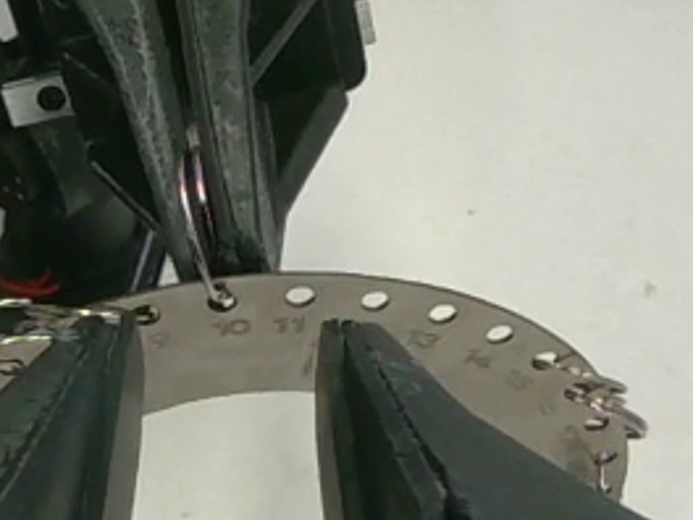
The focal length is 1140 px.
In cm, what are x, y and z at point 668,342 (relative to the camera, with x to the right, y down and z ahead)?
(15.7, 4.0, 57.9)

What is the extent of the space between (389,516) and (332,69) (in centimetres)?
14.7

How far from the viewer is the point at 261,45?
0.670ft

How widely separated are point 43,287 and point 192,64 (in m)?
0.38

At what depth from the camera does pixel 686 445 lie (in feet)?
1.80

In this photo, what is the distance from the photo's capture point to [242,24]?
0.18 metres

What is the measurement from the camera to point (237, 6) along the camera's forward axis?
0.580 ft

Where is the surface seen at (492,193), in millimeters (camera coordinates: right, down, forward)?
(76, -36, 617)

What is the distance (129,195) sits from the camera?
205 mm

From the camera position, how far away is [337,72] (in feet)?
0.75

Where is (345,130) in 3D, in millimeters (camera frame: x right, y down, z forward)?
(-2, -72, 630)

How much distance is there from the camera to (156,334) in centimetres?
16.4

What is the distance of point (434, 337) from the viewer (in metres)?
0.16

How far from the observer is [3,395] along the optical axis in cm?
11.1

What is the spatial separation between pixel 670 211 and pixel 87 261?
1.021 ft
